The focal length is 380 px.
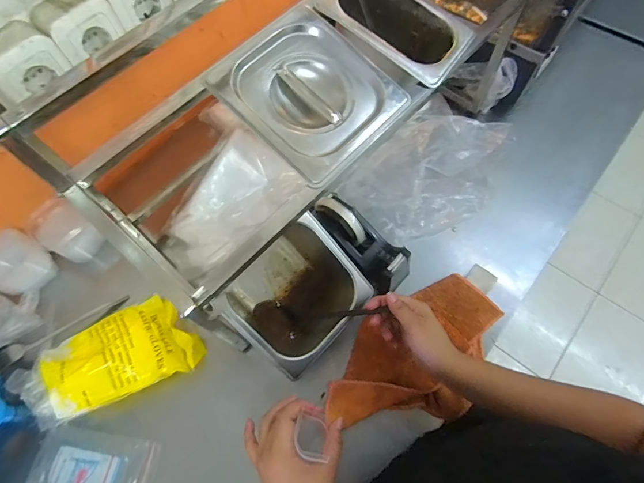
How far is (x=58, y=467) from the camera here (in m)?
0.495

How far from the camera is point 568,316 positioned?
1.391 m

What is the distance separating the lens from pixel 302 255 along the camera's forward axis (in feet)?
1.882

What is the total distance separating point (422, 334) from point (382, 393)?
11.9 centimetres

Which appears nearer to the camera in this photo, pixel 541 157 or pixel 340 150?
pixel 340 150

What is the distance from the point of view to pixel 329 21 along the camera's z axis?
45.0 cm

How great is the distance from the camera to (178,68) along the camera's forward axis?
64.8 cm

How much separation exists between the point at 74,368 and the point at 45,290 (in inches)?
7.80

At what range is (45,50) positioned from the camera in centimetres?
44.3

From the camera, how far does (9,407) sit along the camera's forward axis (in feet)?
1.729

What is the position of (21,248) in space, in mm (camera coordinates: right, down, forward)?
(-454, 11, 576)

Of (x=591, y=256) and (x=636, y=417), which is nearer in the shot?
(x=636, y=417)

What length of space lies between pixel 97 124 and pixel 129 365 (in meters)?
0.384

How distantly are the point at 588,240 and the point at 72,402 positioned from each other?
5.410 feet

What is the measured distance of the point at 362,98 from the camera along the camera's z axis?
440mm

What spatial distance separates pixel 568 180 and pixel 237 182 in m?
0.562

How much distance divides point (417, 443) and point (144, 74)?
69.6cm

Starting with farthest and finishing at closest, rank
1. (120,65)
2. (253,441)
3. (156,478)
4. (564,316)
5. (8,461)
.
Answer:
(564,316)
(8,461)
(156,478)
(253,441)
(120,65)

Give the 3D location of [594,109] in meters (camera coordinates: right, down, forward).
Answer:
(0.480, -0.232, 0.673)

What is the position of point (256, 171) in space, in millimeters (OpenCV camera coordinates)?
(-108, -116, 630)

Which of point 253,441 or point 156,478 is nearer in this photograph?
point 253,441

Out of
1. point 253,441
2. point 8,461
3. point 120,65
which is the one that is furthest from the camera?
point 8,461

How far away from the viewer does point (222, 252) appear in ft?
2.001
